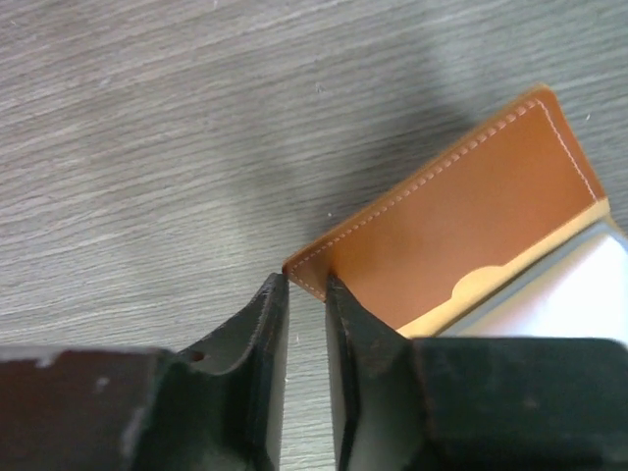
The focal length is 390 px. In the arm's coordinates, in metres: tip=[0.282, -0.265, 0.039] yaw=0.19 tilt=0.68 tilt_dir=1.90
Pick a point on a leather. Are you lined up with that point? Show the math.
Leather: pixel (515, 186)
Where the gripper would land if lowered vertically: (307, 281)
Error right in the image ≈ 0.074 m
Error up in the image ≈ 0.039 m
Image right, in the arm's axes = (cos(yaw), sin(yaw)) = (cos(0.19), sin(0.19)) = (0.982, 0.189)
Image up, in the arm's axes = (-sin(yaw), cos(yaw)) = (-0.189, 0.982)
Move = error right * image right + error up * image up = 0.074 * (0.982, 0.189) + 0.039 * (-0.189, 0.982) = (0.065, 0.052) m
New position = tip + move = (0.282, -0.265) + (0.065, 0.052) = (0.347, -0.213) m
Length of the move = sqrt(0.065^2 + 0.052^2) = 0.083 m
Lined up (within 0.02 m)? 0.083 >= 0.02, so no
